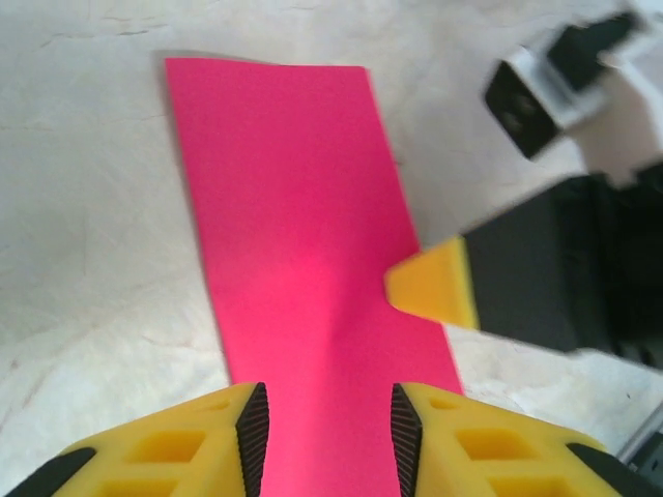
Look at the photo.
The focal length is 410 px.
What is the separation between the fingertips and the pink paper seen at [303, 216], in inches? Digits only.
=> 3.6
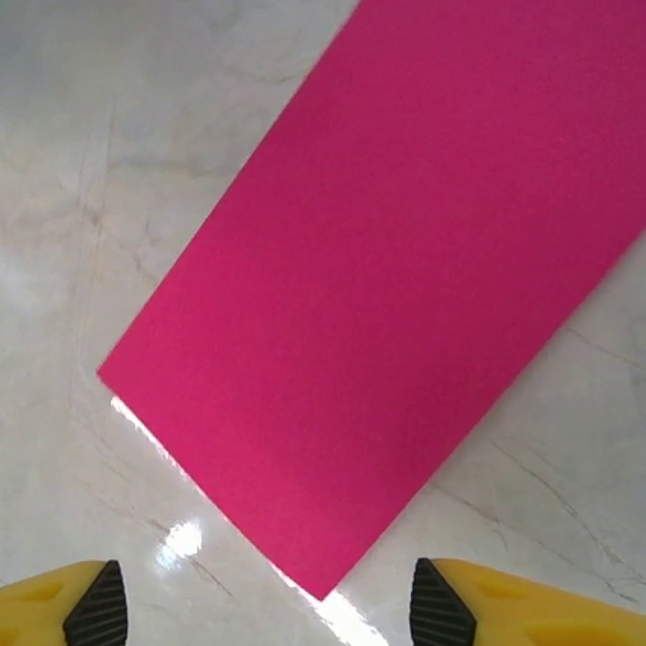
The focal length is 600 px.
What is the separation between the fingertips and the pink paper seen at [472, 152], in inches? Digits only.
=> 4.6
